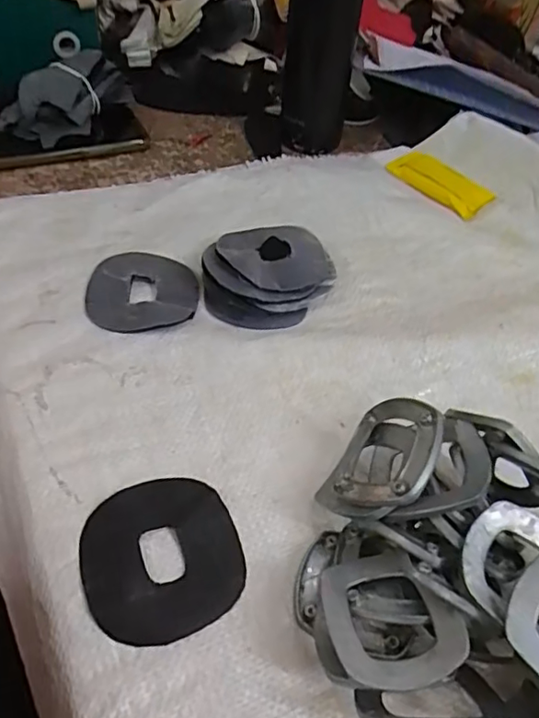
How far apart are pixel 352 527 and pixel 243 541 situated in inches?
2.28

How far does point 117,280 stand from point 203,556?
21.4 cm

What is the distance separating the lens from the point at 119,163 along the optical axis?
53.3 cm

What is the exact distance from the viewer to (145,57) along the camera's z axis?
2.098ft

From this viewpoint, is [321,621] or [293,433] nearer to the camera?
[321,621]

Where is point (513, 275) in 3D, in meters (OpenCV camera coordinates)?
(0.204, -0.070, 0.473)

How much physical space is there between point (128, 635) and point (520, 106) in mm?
648

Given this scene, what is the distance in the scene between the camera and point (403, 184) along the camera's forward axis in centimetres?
54.4

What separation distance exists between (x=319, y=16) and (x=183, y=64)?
20.6cm

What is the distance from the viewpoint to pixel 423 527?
286 millimetres

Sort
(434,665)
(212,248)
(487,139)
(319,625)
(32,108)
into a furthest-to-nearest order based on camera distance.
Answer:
1. (487,139)
2. (32,108)
3. (212,248)
4. (319,625)
5. (434,665)

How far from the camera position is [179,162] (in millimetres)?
551

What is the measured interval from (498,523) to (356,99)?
52.6 centimetres

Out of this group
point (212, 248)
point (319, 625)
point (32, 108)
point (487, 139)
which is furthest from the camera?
point (487, 139)

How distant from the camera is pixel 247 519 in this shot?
30.6 centimetres

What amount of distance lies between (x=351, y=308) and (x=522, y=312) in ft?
0.413

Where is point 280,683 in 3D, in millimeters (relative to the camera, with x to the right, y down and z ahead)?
(5, 147, 256)

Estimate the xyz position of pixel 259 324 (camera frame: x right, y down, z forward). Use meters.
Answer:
(-0.007, -0.024, 0.402)

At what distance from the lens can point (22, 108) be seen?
1.678 feet

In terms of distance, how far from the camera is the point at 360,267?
18.34 inches

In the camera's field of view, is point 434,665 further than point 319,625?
No

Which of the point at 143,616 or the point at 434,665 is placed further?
the point at 143,616

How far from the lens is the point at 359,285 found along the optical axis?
1.474 ft
